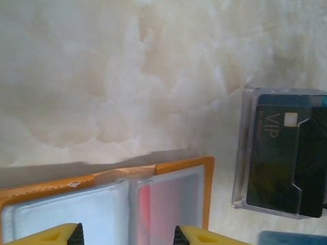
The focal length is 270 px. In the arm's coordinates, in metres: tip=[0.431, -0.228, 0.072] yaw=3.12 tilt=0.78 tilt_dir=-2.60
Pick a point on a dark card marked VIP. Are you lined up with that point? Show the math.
Dark card marked VIP: at (283, 151)
Spot straight below the gripper: (73, 208)
Gap right in the image ≈ 0.174 m
Gap up in the image ≈ 0.017 m
Image right, in the arm's axes = (cos(yaw), sin(yaw)) = (cos(3.12), sin(3.12)) = (-1.000, 0.022)
Image up, in the arm's axes = (-sin(yaw), cos(yaw)) = (-0.022, -1.000)
Move = gap right × image right + gap up × image up = 0.174 × (-1.000, 0.022) + 0.017 × (-0.022, -1.000) = (-0.174, -0.013) m
Target = tip + move = (0.431, -0.228) + (-0.174, -0.013) = (0.257, -0.241) m
Distance to move = √((-0.174)² + (-0.013)²) = 0.174 m
Lined up (within 0.02 m)? 0.174 ≥ 0.02, so no
